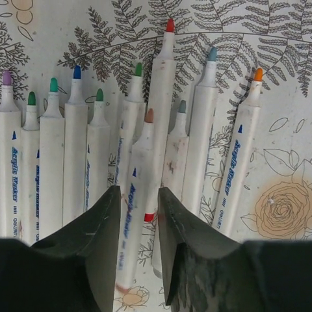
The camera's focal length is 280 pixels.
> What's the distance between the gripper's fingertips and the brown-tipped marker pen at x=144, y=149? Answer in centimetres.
2.4 centimeters
